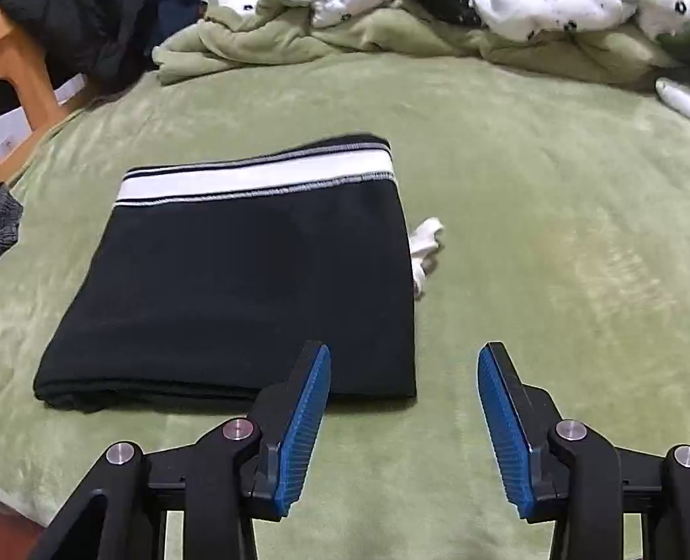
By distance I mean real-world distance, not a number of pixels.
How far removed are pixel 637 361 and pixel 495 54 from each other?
644mm

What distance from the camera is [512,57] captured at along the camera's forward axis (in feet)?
2.091

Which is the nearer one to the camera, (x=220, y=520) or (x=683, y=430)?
(x=220, y=520)

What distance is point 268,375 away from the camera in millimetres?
265

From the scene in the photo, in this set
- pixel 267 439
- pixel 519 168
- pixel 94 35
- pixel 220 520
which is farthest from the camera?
pixel 94 35

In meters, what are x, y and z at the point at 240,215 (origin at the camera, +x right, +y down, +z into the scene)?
(-0.096, -0.057, 0.360)

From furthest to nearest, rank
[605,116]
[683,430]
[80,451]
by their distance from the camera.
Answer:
[605,116] → [80,451] → [683,430]

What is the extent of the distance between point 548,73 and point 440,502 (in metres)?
0.740

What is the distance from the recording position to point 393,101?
0.580m

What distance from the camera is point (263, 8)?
0.703 meters

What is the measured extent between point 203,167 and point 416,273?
259 millimetres

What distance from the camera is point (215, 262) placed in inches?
13.05

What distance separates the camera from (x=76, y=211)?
51.1cm

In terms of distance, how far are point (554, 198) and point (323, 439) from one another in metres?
0.335

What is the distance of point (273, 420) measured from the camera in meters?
0.085

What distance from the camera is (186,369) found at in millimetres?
273

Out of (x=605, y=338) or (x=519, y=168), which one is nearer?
(x=605, y=338)

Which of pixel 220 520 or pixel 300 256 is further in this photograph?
pixel 300 256

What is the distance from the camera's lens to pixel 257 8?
0.709 metres

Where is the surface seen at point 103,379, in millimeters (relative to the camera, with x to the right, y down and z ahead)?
(-192, 80, 273)

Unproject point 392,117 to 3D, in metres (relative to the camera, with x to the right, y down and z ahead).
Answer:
(0.064, -0.232, 0.545)

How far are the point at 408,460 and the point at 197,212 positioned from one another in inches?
11.32

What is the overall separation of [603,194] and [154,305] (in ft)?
1.530
